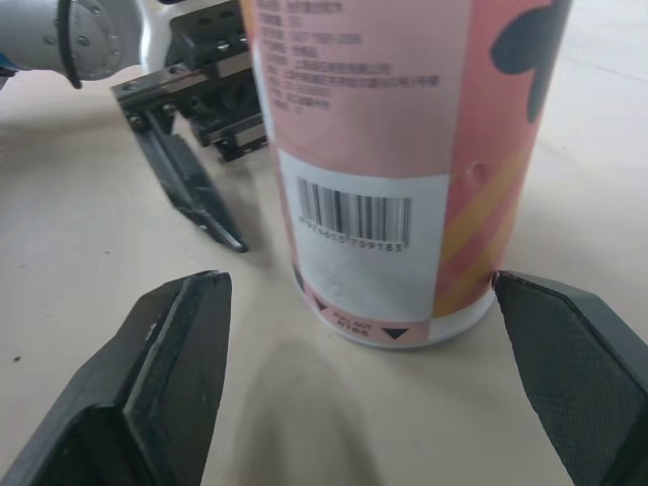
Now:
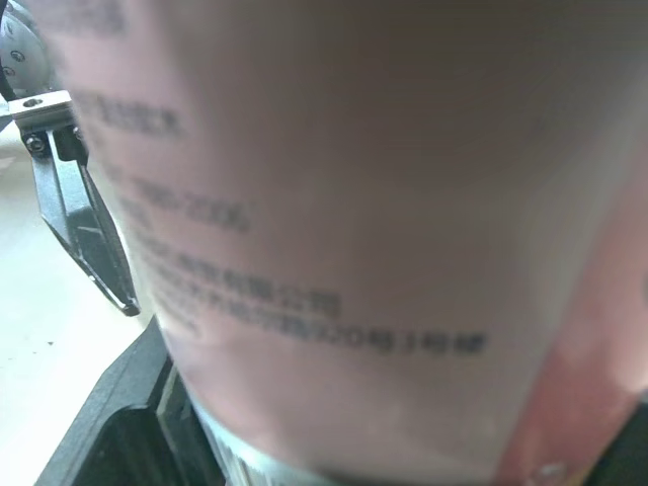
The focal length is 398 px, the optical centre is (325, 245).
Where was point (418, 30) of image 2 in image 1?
out of view
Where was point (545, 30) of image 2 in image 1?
out of view
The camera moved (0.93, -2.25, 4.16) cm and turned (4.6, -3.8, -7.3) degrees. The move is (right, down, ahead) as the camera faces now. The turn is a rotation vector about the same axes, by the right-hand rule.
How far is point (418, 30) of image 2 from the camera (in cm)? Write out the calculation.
In image 1: out of view, so can't triangulate
Depth by eye ≈ 3.8 cm
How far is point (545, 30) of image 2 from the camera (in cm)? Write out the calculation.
In image 1: out of view, so can't triangulate
Depth by eye ≈ 3.7 cm
